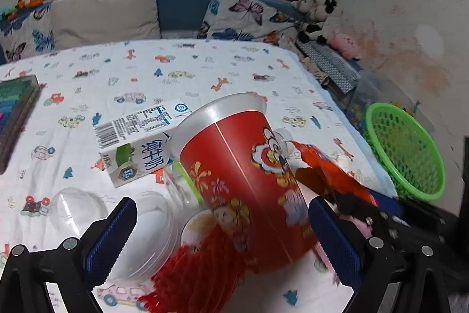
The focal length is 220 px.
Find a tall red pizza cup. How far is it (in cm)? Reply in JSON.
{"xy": [225, 146], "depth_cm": 13.4}
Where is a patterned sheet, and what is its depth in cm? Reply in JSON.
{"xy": [286, 311], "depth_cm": 15.5}
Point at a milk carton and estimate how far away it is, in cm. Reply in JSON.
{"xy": [133, 142], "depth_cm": 19.1}
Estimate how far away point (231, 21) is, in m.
1.058
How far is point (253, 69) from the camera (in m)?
0.462
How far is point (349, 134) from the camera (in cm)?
36.1
